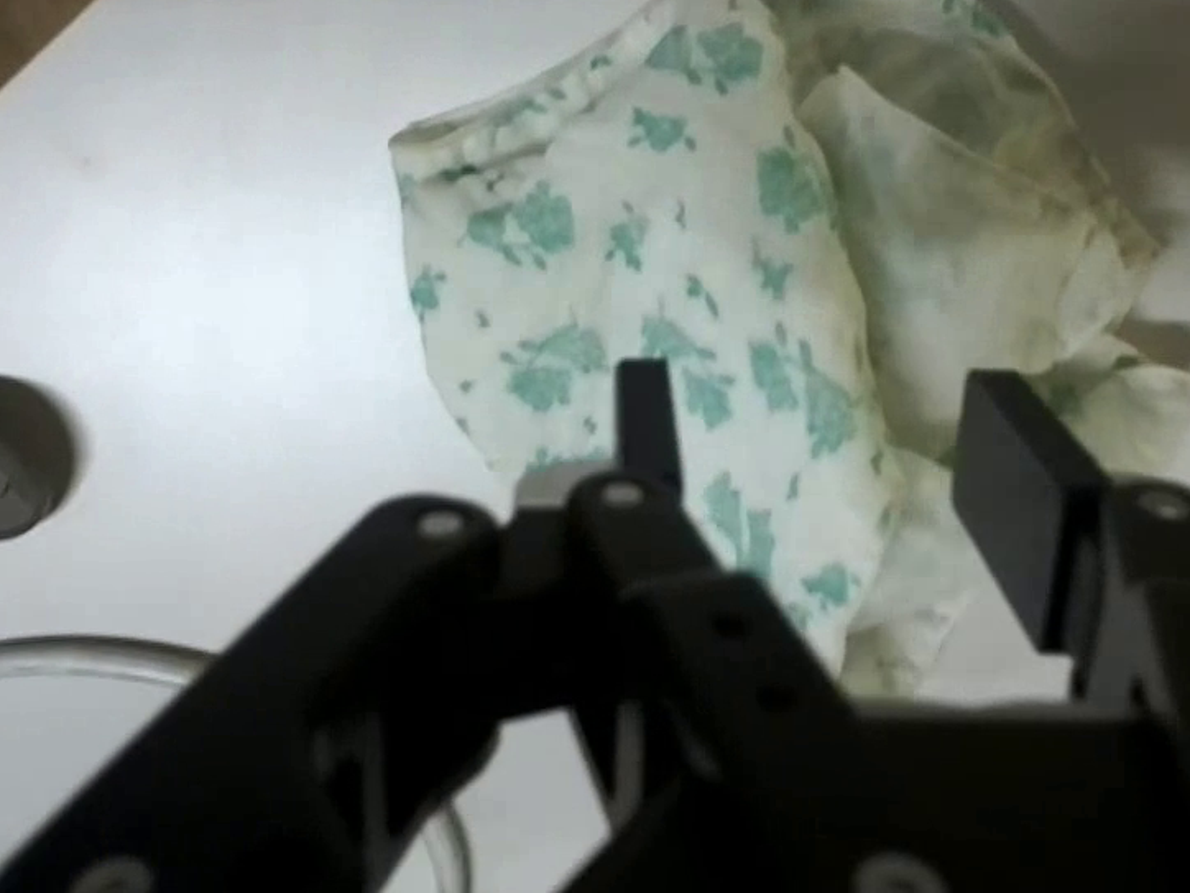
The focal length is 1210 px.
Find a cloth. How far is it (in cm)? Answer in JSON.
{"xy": [784, 199], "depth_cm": 22.9}
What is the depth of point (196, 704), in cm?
9.3
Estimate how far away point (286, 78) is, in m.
0.291
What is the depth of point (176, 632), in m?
0.332
